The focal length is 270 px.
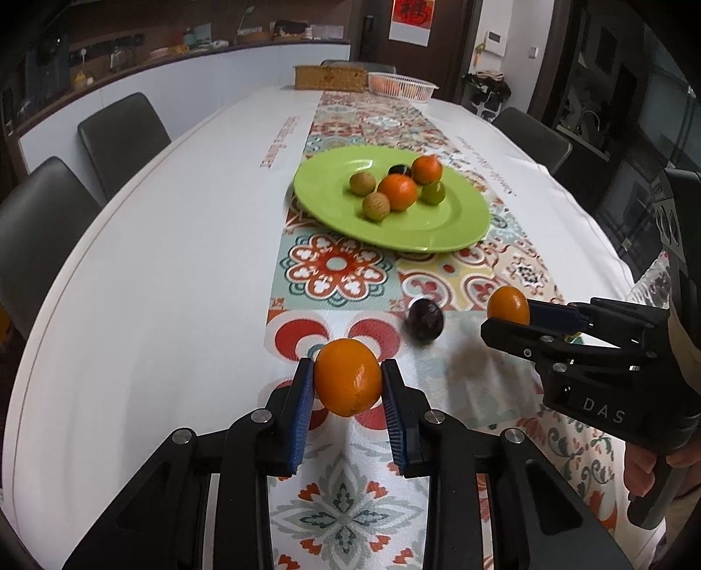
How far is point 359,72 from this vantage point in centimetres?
69.7

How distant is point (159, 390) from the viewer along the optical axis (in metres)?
0.14

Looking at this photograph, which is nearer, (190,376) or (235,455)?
(235,455)

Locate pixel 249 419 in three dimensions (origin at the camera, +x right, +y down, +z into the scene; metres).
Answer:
(-0.031, 0.038, 0.075)

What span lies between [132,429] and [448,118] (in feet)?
3.08

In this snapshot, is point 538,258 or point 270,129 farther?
point 270,129

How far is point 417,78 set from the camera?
5.536ft

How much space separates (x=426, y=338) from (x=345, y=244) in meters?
0.11

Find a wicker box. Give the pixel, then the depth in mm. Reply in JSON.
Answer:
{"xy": [331, 78], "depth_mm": 713}

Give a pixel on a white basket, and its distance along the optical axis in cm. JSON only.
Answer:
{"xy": [401, 86], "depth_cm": 70.5}

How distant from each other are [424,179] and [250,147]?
280mm

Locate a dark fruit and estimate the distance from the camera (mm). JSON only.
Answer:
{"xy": [425, 319], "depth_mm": 170}

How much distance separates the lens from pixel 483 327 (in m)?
0.15

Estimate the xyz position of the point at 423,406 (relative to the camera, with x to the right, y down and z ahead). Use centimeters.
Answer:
(2.6, 3.7, 8.4)

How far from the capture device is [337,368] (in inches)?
4.17

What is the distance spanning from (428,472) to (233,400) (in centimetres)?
12.4

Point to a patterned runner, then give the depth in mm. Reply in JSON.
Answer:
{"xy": [338, 268], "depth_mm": 216}

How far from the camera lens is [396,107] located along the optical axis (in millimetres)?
638

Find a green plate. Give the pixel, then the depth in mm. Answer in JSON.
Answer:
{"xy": [456, 219], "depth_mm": 262}

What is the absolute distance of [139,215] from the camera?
9.92 inches

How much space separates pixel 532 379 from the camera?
6.58 inches

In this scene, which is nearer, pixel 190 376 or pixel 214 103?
pixel 190 376
